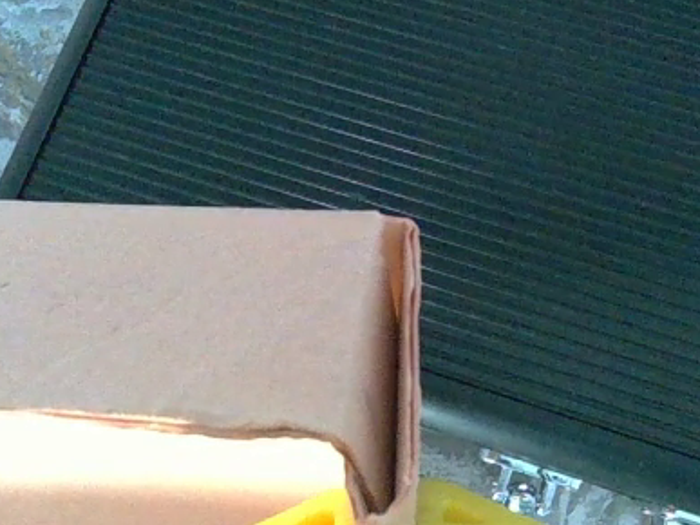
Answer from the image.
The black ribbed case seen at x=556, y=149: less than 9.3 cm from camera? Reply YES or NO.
NO
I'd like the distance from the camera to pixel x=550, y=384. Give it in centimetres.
20.4 cm
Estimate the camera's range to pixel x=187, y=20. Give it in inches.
9.5 in
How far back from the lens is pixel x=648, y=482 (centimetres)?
20.0 cm
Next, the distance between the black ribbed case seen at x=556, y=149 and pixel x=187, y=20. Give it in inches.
5.2 in
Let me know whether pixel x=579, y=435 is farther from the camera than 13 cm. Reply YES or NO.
YES
